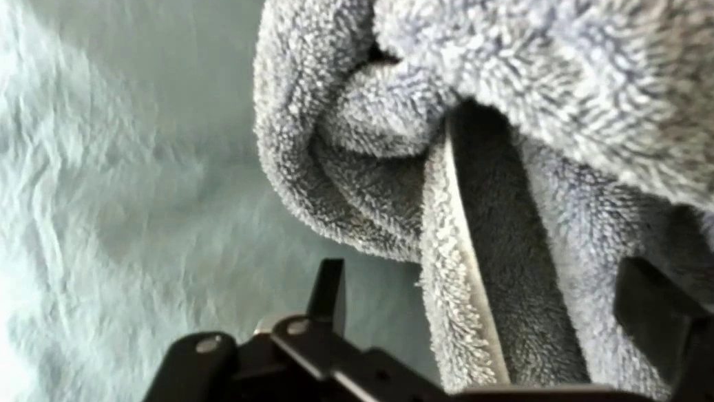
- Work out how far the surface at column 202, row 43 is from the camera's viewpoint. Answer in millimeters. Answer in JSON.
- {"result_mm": 241}
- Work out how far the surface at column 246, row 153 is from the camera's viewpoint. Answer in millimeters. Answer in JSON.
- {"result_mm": 242}
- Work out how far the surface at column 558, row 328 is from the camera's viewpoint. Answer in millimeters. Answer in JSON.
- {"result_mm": 181}
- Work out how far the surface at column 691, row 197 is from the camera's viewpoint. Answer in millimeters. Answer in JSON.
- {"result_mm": 114}
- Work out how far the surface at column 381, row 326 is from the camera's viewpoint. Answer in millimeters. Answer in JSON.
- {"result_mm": 228}
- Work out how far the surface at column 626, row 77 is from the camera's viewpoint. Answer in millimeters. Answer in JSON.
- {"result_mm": 97}
